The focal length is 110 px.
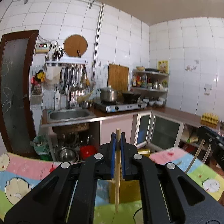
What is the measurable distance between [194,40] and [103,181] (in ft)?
7.710

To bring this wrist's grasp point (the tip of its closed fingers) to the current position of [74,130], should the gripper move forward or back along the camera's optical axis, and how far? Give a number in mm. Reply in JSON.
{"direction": "forward", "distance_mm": 930}

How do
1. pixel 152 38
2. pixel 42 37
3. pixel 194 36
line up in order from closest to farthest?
pixel 42 37
pixel 194 36
pixel 152 38

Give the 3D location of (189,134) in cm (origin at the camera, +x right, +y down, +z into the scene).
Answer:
(108.3, 33.4, 119.3)

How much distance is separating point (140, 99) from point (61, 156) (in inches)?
69.88

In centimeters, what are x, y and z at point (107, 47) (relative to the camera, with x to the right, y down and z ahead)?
(-8.8, -106.0, 153.7)

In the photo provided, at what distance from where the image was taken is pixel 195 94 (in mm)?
1412

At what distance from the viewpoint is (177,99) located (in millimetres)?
1726

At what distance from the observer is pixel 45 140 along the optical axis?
1.164 metres

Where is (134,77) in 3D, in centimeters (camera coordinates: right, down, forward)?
(42.8, -68.1, 197.3)

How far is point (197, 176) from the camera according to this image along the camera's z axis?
0.286 metres

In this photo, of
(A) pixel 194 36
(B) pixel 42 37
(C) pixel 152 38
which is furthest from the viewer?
(C) pixel 152 38

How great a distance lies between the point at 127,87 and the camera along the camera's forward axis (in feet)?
6.354

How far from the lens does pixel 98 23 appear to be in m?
1.296

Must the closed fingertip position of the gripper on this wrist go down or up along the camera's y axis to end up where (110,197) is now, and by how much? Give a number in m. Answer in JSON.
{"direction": "down", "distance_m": 0.218}

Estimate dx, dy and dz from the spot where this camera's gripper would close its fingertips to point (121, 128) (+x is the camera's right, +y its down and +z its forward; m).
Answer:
(0.113, 0.177, 1.259)

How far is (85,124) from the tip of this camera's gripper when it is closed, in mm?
1042

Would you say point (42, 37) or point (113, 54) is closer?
point (42, 37)

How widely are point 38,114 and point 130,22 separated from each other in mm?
2396

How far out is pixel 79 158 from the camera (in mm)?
1126

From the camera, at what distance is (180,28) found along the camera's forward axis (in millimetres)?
1300

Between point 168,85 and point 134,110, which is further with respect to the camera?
point 168,85

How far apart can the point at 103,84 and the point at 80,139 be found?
92.8 cm

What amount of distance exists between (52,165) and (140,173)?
1.505 feet

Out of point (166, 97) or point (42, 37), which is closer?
point (42, 37)

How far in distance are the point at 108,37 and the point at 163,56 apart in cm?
119.5

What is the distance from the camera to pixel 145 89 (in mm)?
1863
